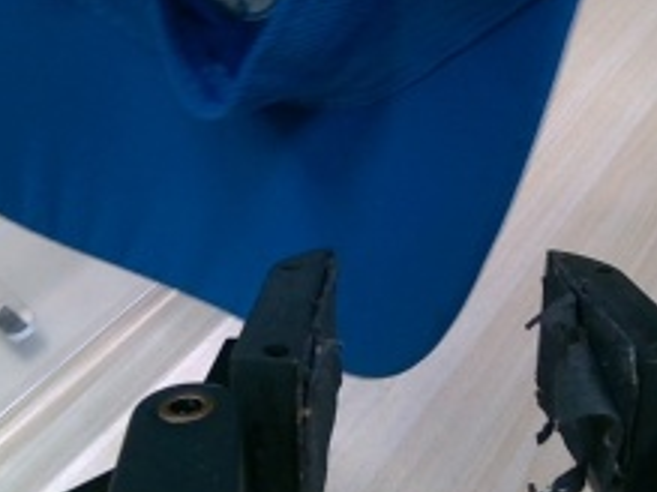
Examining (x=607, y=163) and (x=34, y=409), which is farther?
(x=607, y=163)

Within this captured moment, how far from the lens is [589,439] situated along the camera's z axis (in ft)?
0.258

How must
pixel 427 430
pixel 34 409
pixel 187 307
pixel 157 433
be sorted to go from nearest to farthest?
pixel 157 433 < pixel 427 430 < pixel 34 409 < pixel 187 307

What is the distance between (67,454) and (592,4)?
35.3 centimetres

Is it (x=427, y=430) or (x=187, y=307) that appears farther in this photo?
(x=187, y=307)

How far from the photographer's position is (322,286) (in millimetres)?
96

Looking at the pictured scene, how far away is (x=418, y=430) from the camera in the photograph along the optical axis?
0.706ft

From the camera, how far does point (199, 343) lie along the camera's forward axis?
247mm

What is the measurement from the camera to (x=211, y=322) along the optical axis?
0.825 feet

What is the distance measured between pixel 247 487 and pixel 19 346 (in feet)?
0.602

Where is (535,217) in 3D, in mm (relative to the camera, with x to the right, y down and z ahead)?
(88, -12, 270)

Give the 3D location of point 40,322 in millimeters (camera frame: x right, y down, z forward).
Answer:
(-96, 26, 226)

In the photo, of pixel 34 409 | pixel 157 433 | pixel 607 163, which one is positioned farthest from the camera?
pixel 607 163

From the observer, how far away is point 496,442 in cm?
20.9

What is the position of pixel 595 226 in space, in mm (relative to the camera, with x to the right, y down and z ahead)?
(112, -8, 264)

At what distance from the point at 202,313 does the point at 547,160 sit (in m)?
0.166

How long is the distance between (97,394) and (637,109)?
0.272 metres

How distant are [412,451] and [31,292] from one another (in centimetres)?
13.4

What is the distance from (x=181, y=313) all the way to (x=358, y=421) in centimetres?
8.3

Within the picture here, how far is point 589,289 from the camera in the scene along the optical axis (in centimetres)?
9.1

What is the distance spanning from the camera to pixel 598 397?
0.078 m

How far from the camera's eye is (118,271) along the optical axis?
0.244 meters

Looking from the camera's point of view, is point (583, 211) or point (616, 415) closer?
point (616, 415)
